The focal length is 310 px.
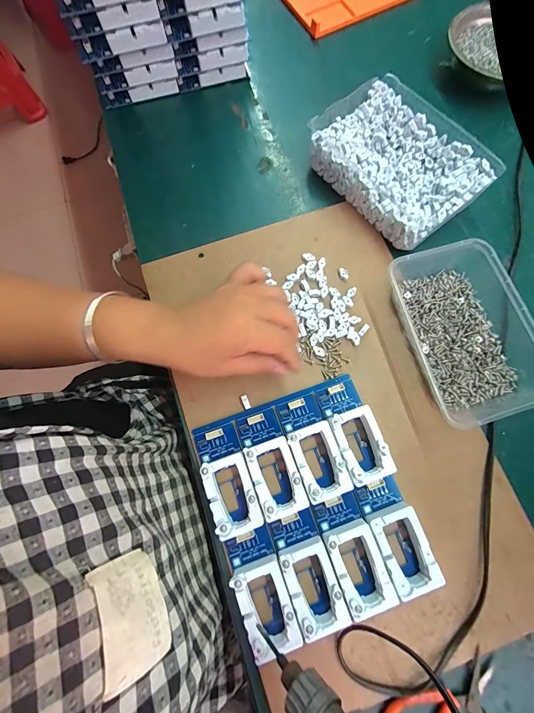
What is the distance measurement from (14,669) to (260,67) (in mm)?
594

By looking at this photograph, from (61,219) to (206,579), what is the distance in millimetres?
1645

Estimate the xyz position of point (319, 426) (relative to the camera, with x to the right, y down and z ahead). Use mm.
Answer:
(48, 63, 277)

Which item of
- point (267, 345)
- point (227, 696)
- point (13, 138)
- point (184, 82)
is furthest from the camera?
point (13, 138)

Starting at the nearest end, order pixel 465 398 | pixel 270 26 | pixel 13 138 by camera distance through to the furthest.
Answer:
pixel 465 398
pixel 270 26
pixel 13 138

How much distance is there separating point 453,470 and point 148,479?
272 mm

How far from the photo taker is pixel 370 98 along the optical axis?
1.122ft

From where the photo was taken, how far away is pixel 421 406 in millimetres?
296

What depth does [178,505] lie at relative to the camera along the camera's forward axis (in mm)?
278

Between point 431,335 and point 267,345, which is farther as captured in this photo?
point 431,335

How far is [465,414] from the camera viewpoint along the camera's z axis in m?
0.279

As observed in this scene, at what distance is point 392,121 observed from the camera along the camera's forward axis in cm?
34.4

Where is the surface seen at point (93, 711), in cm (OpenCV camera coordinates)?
(-8.2, 16.7, 14.4)

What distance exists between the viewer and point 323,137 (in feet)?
1.076

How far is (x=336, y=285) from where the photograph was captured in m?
0.325

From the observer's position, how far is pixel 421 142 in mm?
340

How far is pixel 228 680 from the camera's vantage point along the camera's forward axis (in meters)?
0.323

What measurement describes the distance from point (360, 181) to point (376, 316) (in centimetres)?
14.0

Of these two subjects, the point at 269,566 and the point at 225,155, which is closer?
the point at 269,566

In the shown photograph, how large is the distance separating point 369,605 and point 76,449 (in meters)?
0.253

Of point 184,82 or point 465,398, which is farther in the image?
point 184,82

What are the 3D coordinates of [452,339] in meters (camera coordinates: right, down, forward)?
(0.186, -0.017, 0.306)

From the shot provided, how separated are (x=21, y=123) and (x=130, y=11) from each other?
5.457ft
